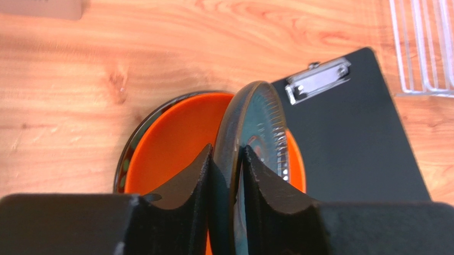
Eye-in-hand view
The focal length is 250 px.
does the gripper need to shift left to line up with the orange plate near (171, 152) yes
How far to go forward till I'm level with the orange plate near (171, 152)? about 2.2 cm
